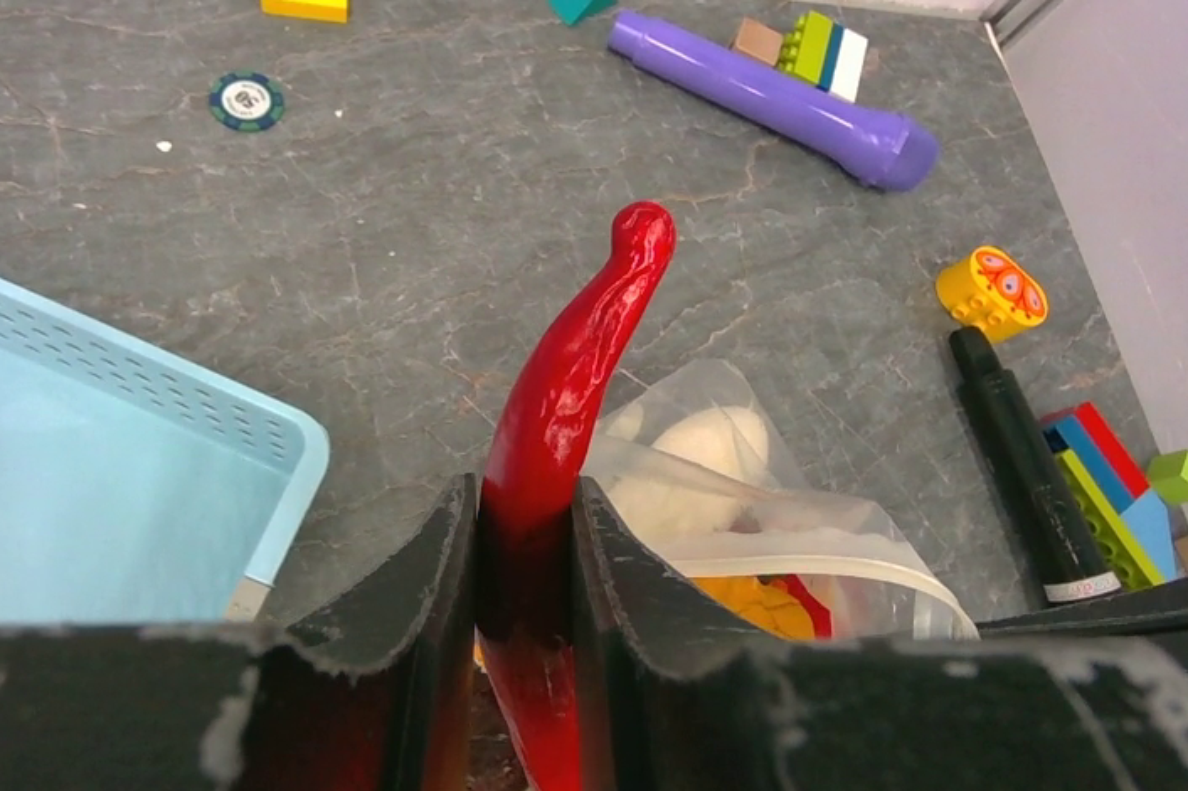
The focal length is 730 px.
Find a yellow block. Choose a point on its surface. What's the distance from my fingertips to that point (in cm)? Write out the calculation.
Where the fingertips would meet: at (526, 497), depth ~ 14.9 cm
Yellow block: at (988, 293), depth ~ 46.9 cm
Ahead = object depth - fingertip depth = 46.9 - 14.9 = 32.0 cm
Right of the fingertips ~ 29.6 cm
Down from the fingertips ~ -9.1 cm
Distance = sqrt(ahead**2 + right**2 + down**2) = sqrt(32.0**2 + 29.6**2 + (-9.1)**2) = 44.5 cm
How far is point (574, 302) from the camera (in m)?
0.12
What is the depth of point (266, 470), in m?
0.35
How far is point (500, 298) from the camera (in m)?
0.42
